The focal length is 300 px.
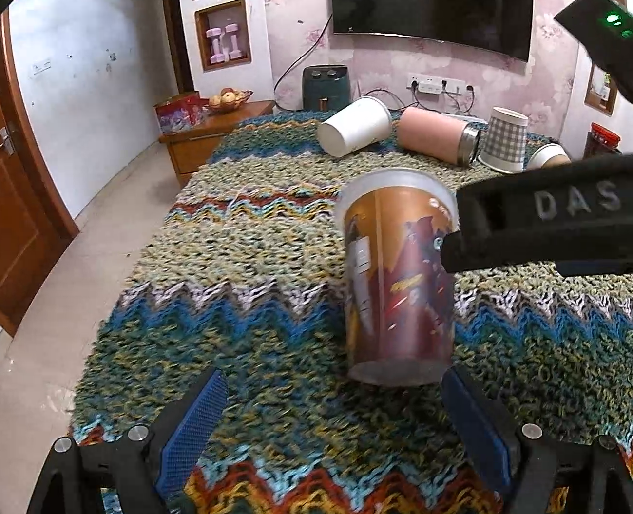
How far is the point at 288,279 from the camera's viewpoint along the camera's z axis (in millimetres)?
232

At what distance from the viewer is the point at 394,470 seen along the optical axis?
0.416ft

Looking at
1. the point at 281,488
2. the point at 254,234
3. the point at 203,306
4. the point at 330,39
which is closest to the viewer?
the point at 281,488

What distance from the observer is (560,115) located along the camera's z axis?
4.106ft

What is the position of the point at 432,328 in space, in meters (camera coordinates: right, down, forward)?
(0.054, 0.032, 0.129)

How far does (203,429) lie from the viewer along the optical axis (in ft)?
0.27

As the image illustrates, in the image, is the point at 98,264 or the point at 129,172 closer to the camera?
the point at 98,264

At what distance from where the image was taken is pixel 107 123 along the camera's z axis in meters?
1.78

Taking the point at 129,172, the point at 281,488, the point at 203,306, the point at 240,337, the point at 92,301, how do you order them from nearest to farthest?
the point at 281,488, the point at 240,337, the point at 203,306, the point at 92,301, the point at 129,172

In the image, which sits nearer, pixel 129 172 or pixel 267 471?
pixel 267 471

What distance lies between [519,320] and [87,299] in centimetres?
160.2

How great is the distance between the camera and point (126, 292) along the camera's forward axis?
0.24 m

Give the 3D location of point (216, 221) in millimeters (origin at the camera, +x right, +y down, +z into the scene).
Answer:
(-106, -39, 306)

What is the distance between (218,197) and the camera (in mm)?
336

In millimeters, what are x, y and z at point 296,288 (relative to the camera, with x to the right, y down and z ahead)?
(-16, 23, 226)

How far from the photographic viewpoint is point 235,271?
24.4cm

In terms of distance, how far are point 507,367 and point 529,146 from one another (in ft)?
1.59

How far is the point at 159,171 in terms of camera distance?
204.5cm

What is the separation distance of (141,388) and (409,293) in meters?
0.19

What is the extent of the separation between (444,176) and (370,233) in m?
0.23

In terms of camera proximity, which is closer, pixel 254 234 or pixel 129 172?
pixel 254 234

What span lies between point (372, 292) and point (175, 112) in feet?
4.47

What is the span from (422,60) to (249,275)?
1.62 metres
